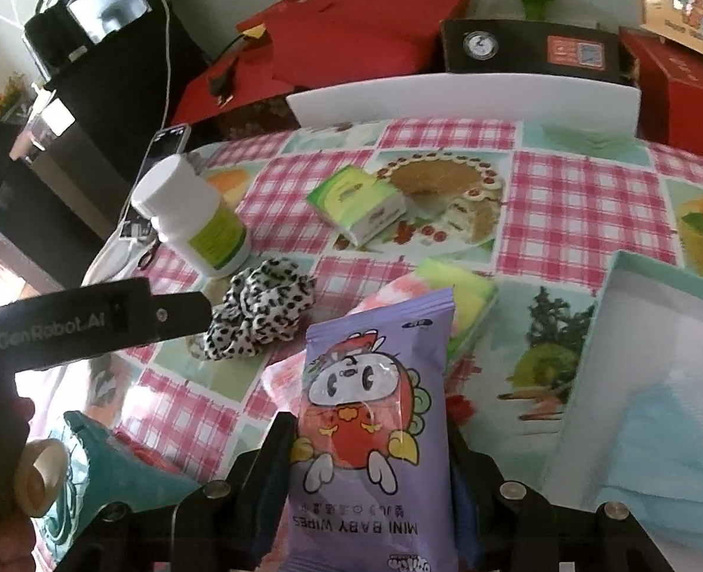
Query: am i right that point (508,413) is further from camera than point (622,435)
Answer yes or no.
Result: Yes
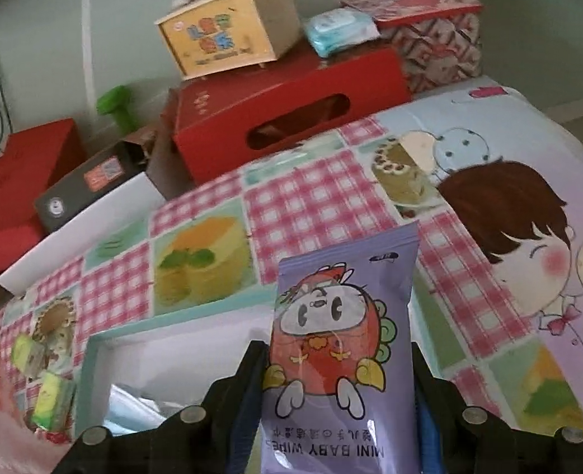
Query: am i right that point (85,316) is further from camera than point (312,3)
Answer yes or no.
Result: No
